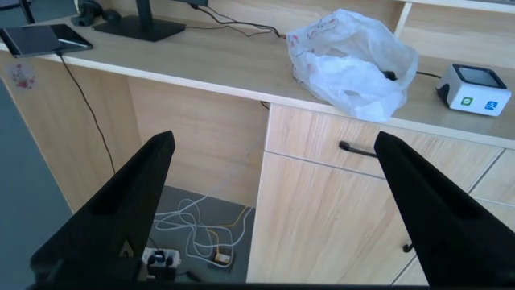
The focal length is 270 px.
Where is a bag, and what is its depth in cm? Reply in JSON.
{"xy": [346, 48], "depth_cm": 68.7}
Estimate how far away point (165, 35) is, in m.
0.774
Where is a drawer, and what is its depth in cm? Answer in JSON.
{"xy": [306, 133], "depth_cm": 57.2}
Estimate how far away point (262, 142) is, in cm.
116.7
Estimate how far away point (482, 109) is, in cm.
54.3
